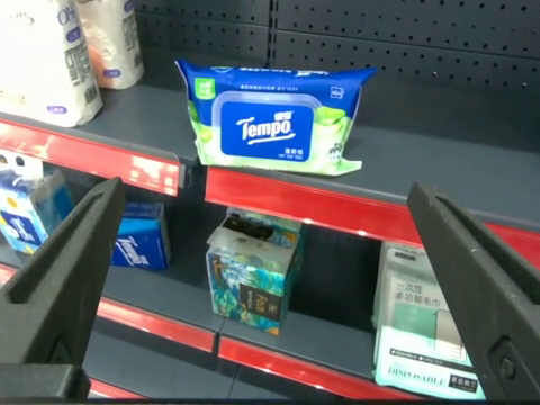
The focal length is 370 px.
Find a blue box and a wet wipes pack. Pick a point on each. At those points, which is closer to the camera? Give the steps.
Blue box: at (141, 252), depth ≈ 75.3 cm
Wet wipes pack: at (270, 114), depth ≈ 37.6 cm
Depths: 37.6 < 75.3
Closer to the camera: wet wipes pack
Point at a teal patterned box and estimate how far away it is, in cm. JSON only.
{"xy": [253, 266], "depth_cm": 57.1}
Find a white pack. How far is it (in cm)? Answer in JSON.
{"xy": [18, 37], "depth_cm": 40.4}
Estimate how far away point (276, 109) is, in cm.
37.4
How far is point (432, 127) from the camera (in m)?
0.479
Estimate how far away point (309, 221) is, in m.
0.400
